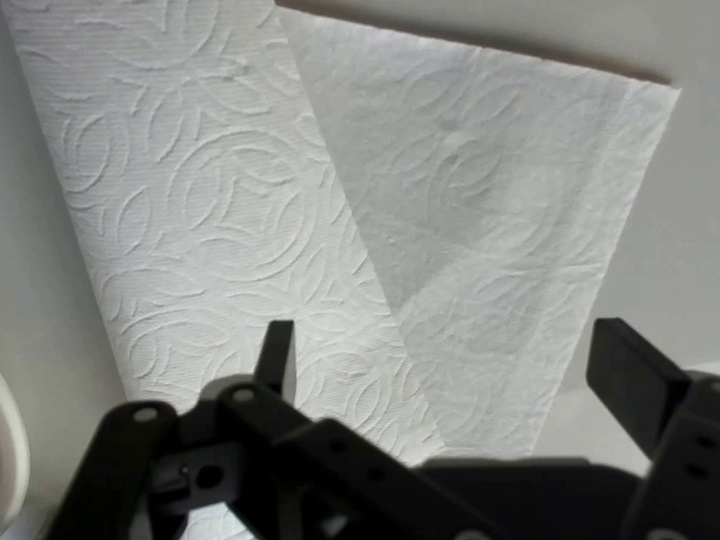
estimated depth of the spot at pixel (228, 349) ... 11 in
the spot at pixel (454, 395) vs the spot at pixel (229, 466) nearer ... The spot at pixel (229, 466)
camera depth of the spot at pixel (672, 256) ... 10 in
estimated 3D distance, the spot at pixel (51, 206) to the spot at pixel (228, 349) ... 4 in
